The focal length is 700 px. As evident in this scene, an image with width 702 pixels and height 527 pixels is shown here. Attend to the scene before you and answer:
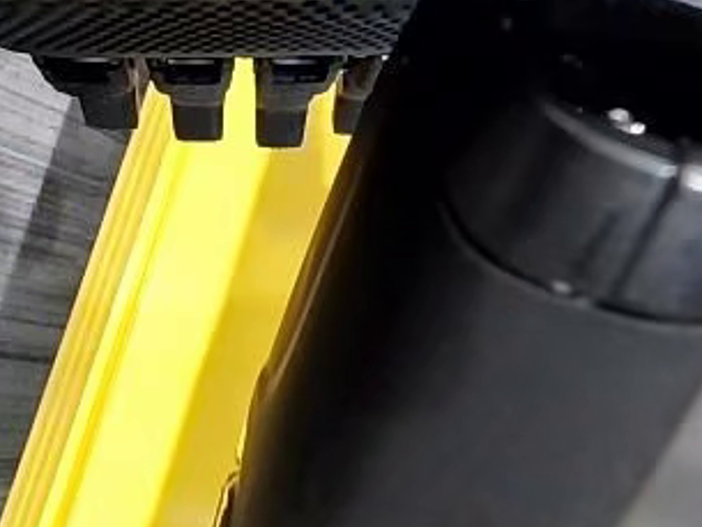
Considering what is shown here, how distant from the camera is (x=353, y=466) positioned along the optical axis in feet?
0.222

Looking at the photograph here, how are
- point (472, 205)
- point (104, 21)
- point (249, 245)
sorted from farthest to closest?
point (249, 245)
point (104, 21)
point (472, 205)

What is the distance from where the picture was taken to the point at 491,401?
0.063 meters

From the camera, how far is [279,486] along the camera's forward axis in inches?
2.88

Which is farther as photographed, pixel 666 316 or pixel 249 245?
pixel 249 245

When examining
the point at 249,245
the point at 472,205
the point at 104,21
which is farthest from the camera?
the point at 249,245

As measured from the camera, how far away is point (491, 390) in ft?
0.206

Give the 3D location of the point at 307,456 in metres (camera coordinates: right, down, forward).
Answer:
(-0.005, 0.019, 0.070)

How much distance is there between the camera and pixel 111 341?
453 mm

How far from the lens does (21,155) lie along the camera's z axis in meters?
0.564

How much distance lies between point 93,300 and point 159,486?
0.496ft

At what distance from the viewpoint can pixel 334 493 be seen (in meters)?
0.070

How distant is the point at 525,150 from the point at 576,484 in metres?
0.032

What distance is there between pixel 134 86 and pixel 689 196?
0.119 m

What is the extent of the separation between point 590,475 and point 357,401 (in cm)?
2.1

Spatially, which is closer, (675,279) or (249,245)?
(675,279)

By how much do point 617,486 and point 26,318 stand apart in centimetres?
62.5

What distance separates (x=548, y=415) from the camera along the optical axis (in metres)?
0.064

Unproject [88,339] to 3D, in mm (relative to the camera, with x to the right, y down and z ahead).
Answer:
(-179, 53, 459)

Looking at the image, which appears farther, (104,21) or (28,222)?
(28,222)

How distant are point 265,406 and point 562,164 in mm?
40

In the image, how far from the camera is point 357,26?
0.254ft

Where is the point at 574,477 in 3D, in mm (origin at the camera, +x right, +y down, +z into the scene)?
(19, 19, 67)
